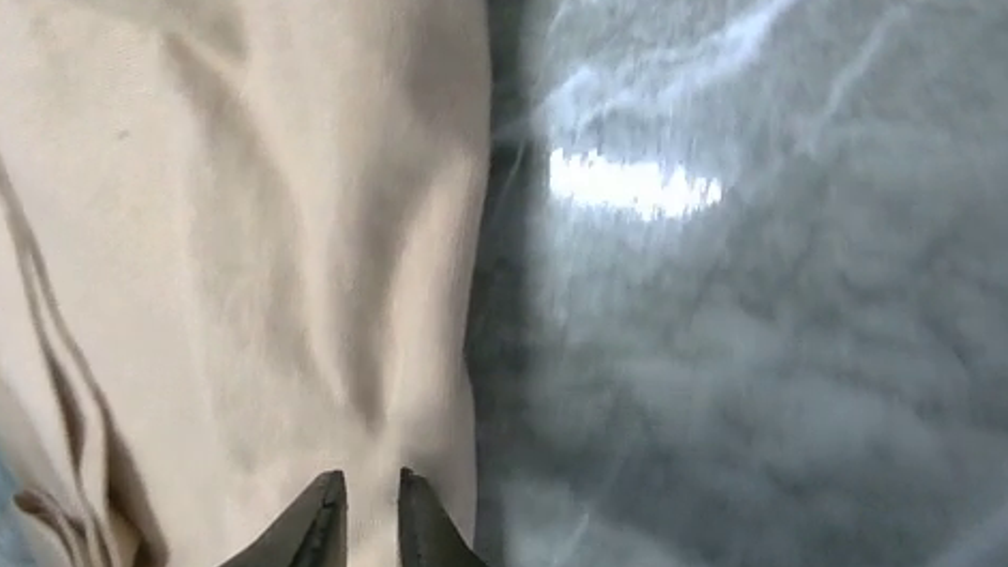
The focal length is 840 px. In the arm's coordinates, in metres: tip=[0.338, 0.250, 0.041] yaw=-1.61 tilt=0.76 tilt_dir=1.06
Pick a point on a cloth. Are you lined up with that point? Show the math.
Cloth: pixel (172, 114)
Where the gripper would land, going straight down: (405, 466)
Error right in the picture ≈ -0.052 m
Error up in the picture ≈ 0.057 m
Picture right, in the arm's axes = (cos(yaw), sin(yaw)) = (cos(-1.61), sin(-1.61)) = (-0.039, -0.999)
Picture up, in the arm's axes = (-sin(yaw), cos(yaw)) = (0.999, -0.039)
Move = error right × picture right + error up × picture up = -0.052 × (-0.039, -0.999) + 0.057 × (0.999, -0.039) = (0.059, 0.050) m
Target = tip + move = (0.338, 0.250) + (0.059, 0.050) = (0.397, 0.300) m
Length of the move = √(0.059² + 0.050²) = 0.077 m
Lined up (within 0.02 m)? 0.077 ≥ 0.02, so no
